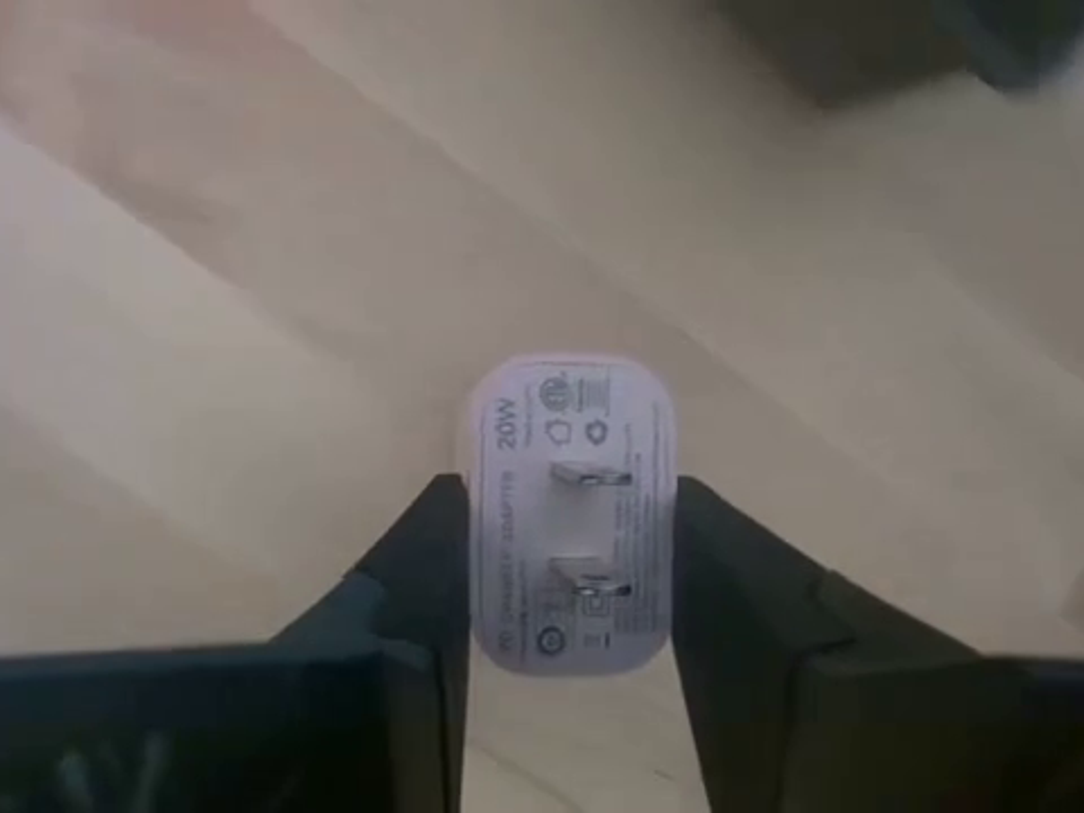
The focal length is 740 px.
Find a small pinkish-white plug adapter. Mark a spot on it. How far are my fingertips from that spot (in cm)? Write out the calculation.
Where the fingertips would meet: pixel (565, 529), depth: about 10.9 cm
Small pinkish-white plug adapter: pixel (570, 509), depth: about 9.7 cm
Ahead = object depth - fingertip depth = 9.7 - 10.9 = -1.2 cm
Right of the fingertips: about 0.0 cm
Down from the fingertips: about -0.5 cm
Total distance = sqrt(ahead^2 + right^2 + down^2) = sqrt((-1.2)^2 + 0.0^2 + (-0.5)^2) = 1.3 cm
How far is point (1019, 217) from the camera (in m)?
0.16
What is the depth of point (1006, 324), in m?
0.16
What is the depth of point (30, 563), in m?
0.14
